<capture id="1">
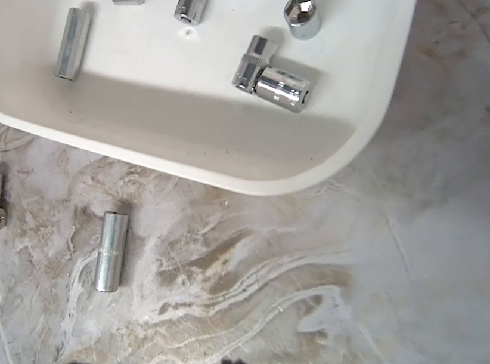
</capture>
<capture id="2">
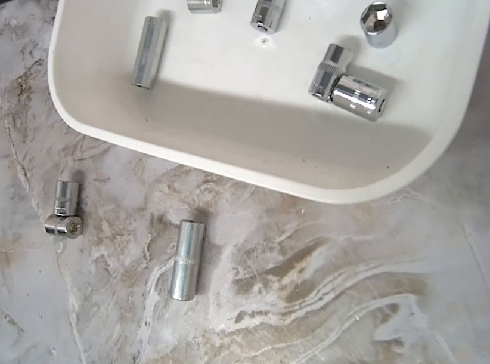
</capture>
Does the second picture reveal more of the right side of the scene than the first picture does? no
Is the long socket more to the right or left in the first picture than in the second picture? left
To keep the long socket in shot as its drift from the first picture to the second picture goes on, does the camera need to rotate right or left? right
